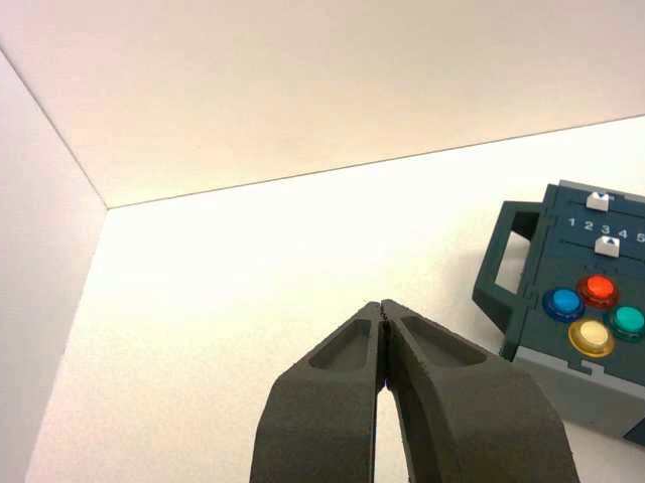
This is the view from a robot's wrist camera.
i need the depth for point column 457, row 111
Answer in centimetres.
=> Looks like 59.3cm.
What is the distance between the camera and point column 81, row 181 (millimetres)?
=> 599mm or so.
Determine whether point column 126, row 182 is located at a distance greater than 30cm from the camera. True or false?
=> true
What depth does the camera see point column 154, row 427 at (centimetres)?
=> Its depth is about 41.8cm.
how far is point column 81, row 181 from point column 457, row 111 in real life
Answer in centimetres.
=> approx 51.6cm
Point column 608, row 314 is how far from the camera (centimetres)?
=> Around 33.3cm.
